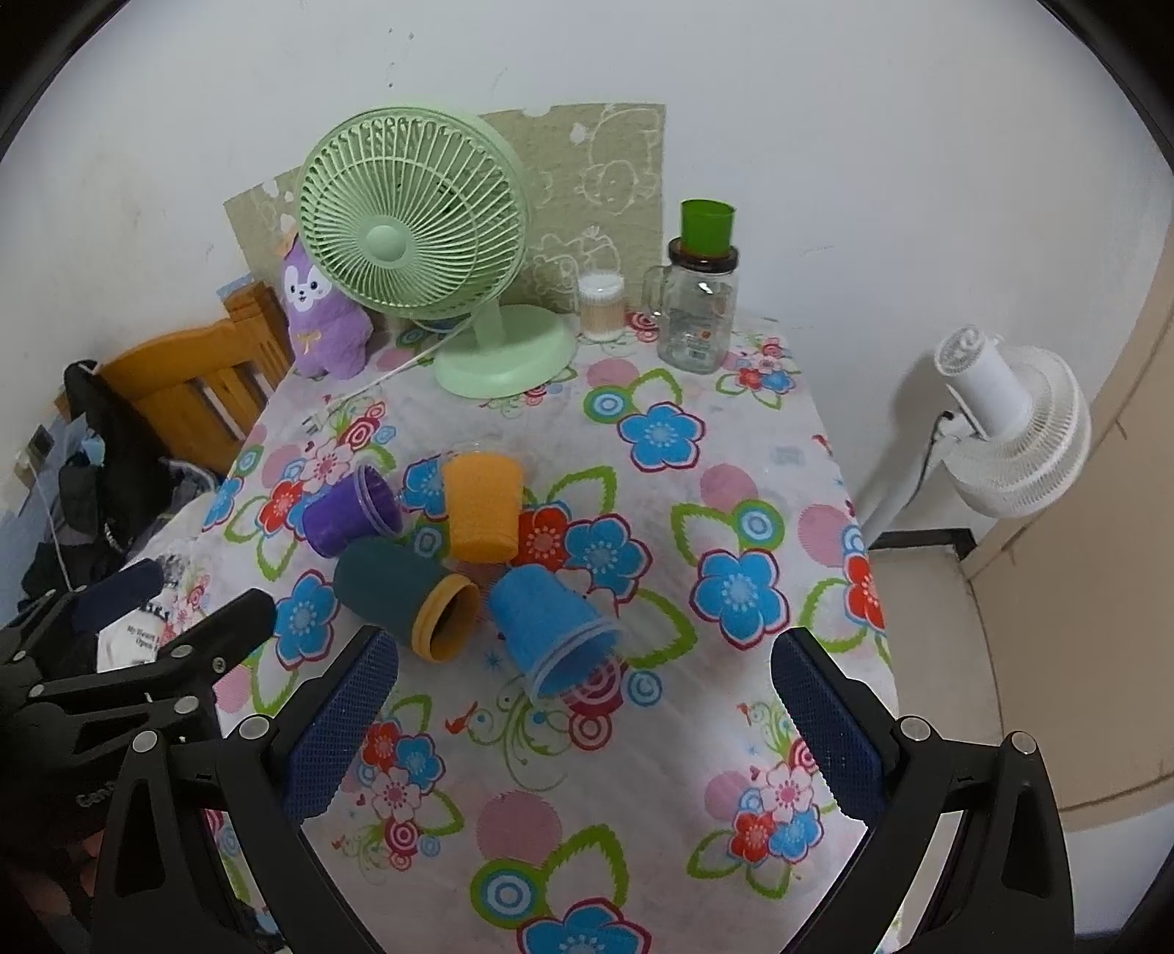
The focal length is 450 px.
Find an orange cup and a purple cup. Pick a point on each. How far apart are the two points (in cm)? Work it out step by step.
Orange cup: at (483, 485), depth ≈ 33.6 cm
Purple cup: at (360, 505), depth ≈ 32.6 cm
Gap across the image ≈ 10.1 cm
Depth gap = 33.6 - 32.6 = 1.0 cm
Total distance = √(gap across the image² + depth gap²) = √(10.1² + 1.0²) = 10.1 cm
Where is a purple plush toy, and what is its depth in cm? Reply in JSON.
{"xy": [328, 326], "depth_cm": 47.6}
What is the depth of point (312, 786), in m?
0.061
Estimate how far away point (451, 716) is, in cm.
29.1
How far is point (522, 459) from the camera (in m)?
0.427
